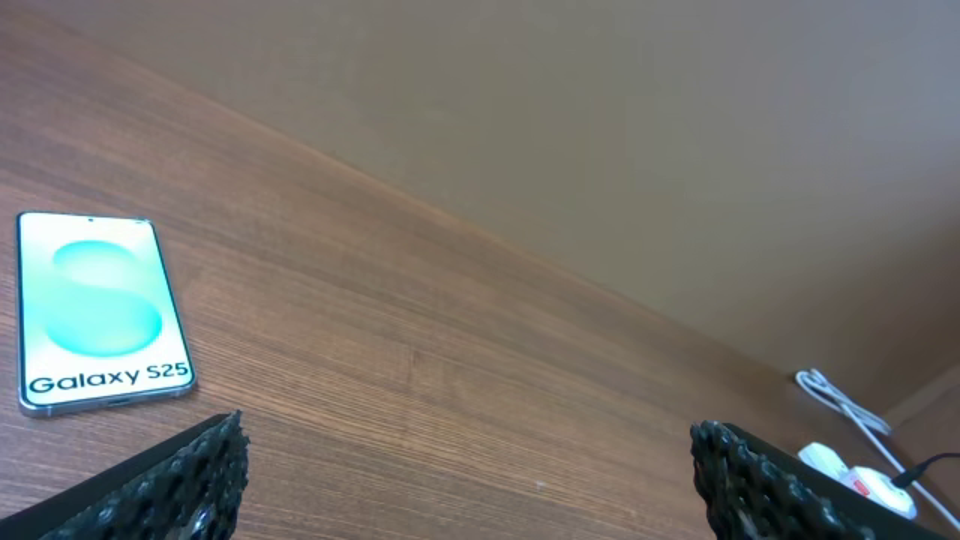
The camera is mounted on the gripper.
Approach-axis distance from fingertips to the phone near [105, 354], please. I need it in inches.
It's 5.2 in.
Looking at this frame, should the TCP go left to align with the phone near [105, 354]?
Yes.
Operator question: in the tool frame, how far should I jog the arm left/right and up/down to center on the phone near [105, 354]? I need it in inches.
The gripper should go 7.6 in to the left and 3.0 in down.
